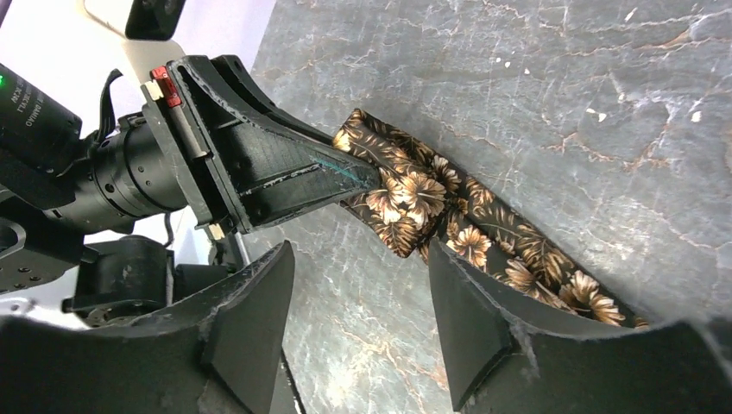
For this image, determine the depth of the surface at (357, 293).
~10.6 in.
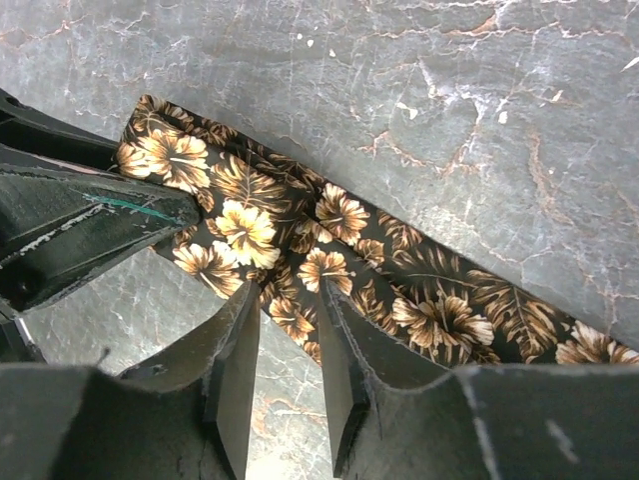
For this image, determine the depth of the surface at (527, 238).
~5.6 in.
